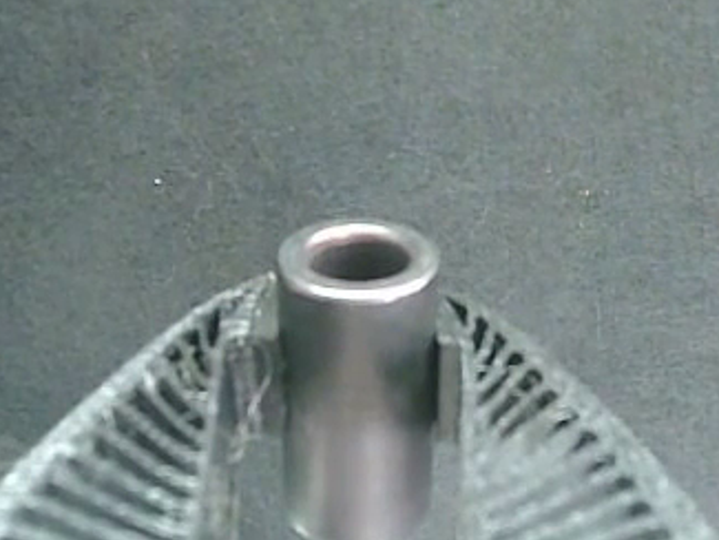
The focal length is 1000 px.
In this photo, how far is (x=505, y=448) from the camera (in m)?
0.10

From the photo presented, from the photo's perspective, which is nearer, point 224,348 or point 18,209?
point 224,348

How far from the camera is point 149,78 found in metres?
0.24

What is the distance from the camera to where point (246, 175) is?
0.24 meters

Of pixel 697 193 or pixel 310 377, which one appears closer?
pixel 310 377

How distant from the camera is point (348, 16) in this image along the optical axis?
0.814 feet

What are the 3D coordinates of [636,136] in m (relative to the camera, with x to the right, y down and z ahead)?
(0.071, -0.034, 0.256)

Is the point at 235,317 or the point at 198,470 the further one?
the point at 235,317

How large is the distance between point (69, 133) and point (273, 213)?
2.05 inches

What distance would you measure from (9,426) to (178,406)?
0.462 feet

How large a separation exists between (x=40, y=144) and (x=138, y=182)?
2.4 cm

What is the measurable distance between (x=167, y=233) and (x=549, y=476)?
0.16 m

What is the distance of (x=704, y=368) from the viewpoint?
10.09 inches

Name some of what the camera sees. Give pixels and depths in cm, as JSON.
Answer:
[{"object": "sleeve", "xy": [357, 417], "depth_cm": 12.5}]

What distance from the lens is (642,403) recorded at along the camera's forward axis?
0.834ft

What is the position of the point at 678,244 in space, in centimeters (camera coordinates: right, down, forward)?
(8.1, -0.7, 25.7)

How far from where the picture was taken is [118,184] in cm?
24.0

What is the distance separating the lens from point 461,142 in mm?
251
